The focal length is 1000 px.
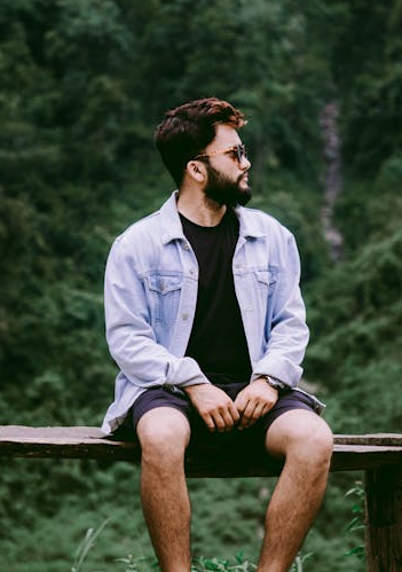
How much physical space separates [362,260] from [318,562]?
7.04 meters

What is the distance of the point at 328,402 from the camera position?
47.6 ft

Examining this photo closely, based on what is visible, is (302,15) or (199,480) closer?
(199,480)

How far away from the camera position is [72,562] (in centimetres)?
1108

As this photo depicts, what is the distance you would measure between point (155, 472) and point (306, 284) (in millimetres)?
14966

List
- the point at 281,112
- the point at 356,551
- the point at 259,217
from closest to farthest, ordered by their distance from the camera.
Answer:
the point at 259,217 < the point at 356,551 < the point at 281,112

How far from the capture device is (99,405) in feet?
46.3

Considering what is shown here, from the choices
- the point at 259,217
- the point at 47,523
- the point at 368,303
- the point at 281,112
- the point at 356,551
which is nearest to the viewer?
the point at 259,217

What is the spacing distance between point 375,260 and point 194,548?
276 inches

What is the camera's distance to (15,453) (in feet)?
9.56

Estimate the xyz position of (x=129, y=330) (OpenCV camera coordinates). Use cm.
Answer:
(-22, 14, 303)

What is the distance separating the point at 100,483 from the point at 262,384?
9.87m

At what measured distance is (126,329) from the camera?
303 centimetres

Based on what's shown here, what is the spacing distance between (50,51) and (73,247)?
364cm

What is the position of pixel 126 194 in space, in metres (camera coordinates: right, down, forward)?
(-1.32, -1.63, 17.77)

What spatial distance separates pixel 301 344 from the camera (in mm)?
3122

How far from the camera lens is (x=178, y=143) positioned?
10.7 ft

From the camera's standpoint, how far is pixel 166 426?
2.76 metres

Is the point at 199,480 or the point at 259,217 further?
the point at 199,480

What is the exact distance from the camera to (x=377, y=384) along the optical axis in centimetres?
1437

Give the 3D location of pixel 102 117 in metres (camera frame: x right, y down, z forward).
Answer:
(-1.76, -3.01, 17.90)

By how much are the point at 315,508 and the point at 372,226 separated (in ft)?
52.3

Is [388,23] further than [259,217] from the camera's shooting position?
Yes
